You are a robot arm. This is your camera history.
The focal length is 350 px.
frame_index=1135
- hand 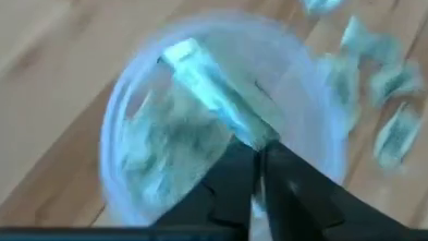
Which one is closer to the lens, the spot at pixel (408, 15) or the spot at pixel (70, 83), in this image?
The spot at pixel (70, 83).
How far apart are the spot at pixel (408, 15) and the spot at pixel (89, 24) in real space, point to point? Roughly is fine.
Roughly 28 centimeters.
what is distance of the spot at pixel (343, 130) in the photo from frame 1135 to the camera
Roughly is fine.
Roughly 27 centimeters.
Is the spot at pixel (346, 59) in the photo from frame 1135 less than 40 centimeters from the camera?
Yes.
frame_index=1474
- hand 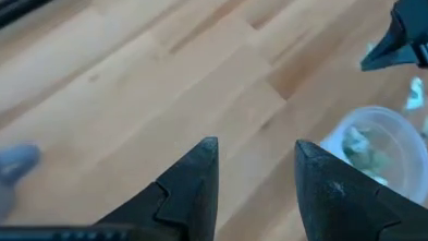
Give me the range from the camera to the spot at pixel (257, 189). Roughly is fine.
Roughly 39 centimeters.
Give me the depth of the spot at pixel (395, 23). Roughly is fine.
Roughly 36 centimeters.
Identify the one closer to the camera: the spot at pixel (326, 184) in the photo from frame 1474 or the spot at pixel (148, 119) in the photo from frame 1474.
The spot at pixel (326, 184) in the photo from frame 1474.
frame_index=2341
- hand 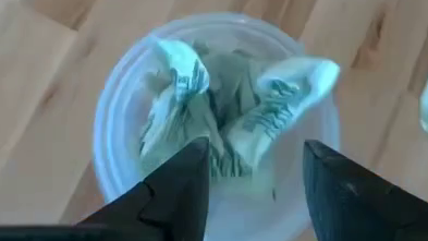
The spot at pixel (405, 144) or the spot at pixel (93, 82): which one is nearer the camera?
The spot at pixel (93, 82).
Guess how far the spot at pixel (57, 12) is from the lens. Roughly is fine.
Roughly 22 centimeters.
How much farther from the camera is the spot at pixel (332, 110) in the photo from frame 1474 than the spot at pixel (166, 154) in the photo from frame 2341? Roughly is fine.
28 centimeters.
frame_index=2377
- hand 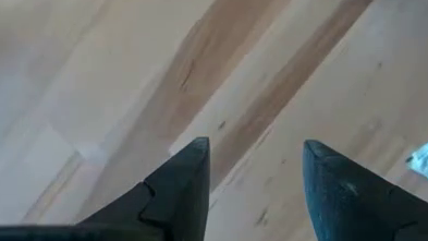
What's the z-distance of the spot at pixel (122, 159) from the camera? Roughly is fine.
Roughly 27 centimeters.
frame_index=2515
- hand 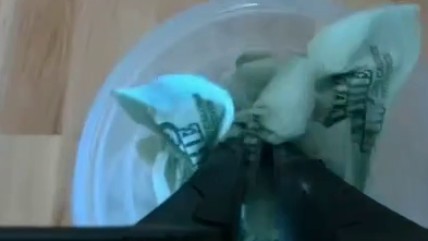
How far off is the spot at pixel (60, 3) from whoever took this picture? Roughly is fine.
Roughly 20 centimeters.
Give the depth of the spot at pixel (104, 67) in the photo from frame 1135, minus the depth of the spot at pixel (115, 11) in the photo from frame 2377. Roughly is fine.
-6 centimeters.
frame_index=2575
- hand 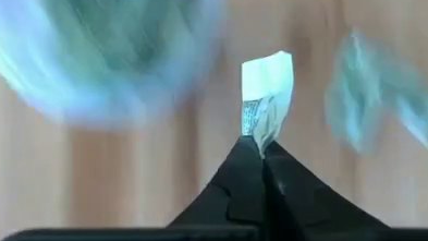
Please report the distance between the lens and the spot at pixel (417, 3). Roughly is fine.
Roughly 21 centimeters.
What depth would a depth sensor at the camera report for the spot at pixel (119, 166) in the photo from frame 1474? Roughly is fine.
Roughly 37 centimeters.
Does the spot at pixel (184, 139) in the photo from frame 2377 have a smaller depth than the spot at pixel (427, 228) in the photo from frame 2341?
No.
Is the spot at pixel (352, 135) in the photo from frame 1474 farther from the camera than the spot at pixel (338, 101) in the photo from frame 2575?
Yes.
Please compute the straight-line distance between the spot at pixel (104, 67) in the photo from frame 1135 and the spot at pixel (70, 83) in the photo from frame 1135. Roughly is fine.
Roughly 2 centimeters.
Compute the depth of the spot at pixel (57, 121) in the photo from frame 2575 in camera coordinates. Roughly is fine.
Roughly 23 centimeters.
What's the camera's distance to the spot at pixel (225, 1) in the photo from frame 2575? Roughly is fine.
Roughly 22 centimeters.
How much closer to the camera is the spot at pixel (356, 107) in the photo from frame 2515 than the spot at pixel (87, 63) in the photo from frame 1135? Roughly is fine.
10 centimeters.
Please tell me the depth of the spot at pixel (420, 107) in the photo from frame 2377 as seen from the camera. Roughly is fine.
Roughly 22 centimeters.
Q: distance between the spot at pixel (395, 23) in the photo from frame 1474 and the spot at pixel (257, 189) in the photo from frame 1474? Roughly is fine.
Roughly 23 centimeters.
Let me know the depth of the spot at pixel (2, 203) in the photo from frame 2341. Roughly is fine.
Roughly 22 centimeters.
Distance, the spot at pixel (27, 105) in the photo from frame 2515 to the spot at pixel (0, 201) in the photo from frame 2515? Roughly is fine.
Roughly 5 centimeters.
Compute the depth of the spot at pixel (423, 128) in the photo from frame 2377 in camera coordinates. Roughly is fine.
Roughly 22 centimeters.
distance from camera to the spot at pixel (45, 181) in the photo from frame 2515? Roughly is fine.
Roughly 18 centimeters.
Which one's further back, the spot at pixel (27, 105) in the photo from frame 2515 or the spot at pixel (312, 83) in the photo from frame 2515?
The spot at pixel (27, 105) in the photo from frame 2515.
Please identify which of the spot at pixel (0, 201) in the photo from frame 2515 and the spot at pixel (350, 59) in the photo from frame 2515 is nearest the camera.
The spot at pixel (350, 59) in the photo from frame 2515.
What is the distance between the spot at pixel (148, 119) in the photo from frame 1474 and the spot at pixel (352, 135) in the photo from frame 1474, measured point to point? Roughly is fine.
Roughly 22 centimeters.
